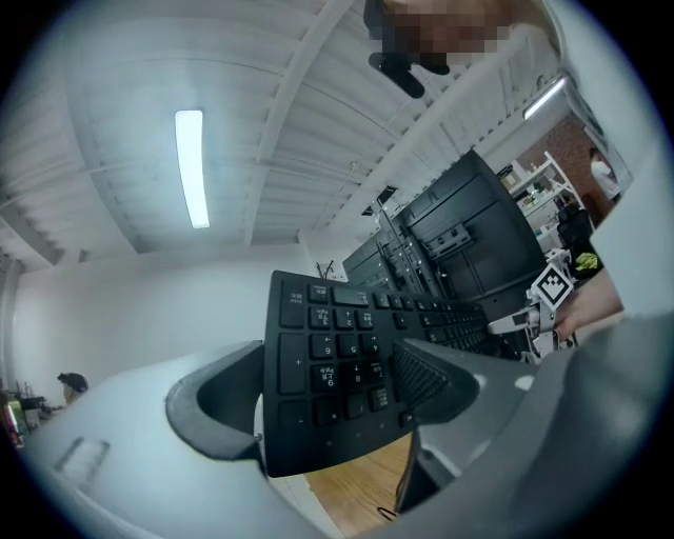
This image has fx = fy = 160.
the spot at pixel (398, 152) depth (from camera) ... 1.62 m
distant one of the spot at pixel (220, 218), the spot at pixel (236, 144) ... The spot at pixel (220, 218)
the spot at pixel (215, 204) camera depth ... 1.49 m
measured distance the spot at pixel (233, 316) to the spot at pixel (236, 144) ... 1.79 m
